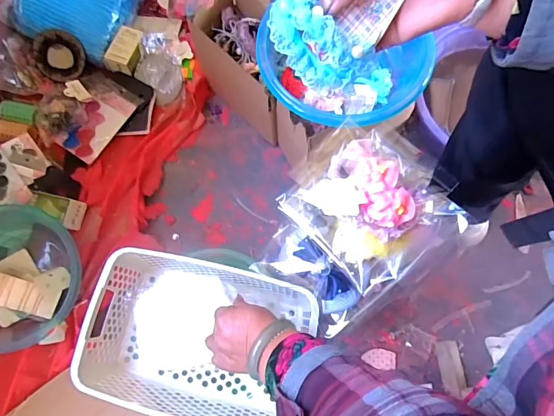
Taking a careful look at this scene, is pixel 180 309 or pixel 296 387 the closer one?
pixel 296 387

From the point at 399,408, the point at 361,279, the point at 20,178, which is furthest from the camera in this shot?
the point at 20,178

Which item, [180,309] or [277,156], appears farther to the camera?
[277,156]

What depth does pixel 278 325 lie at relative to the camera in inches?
18.78

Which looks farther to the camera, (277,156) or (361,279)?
(277,156)

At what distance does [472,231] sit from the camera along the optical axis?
26.42 inches

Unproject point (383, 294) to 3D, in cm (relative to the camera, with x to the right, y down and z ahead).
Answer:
(12.5, 10.1, 48.5)

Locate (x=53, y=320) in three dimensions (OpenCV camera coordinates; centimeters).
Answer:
(-36.8, 18.5, 67.8)

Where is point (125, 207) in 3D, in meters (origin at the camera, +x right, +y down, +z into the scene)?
(-0.277, -0.002, 0.751)

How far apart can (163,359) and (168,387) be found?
0.043 metres

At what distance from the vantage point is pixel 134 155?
77.6 centimetres

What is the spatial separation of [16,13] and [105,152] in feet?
1.003

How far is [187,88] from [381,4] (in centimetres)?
59.0

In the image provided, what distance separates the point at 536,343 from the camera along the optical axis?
31.0 centimetres

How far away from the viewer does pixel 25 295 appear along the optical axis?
68.3cm

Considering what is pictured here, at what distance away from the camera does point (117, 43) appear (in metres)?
0.817

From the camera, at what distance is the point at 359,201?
0.441 meters

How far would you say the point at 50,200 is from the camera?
0.715 m

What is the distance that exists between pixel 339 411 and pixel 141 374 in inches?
15.55

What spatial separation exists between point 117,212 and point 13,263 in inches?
7.38

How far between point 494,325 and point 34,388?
753 mm

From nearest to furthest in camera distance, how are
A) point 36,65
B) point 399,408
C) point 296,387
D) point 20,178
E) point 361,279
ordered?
point 399,408 < point 296,387 < point 361,279 < point 20,178 < point 36,65

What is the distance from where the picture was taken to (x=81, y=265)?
70.8cm
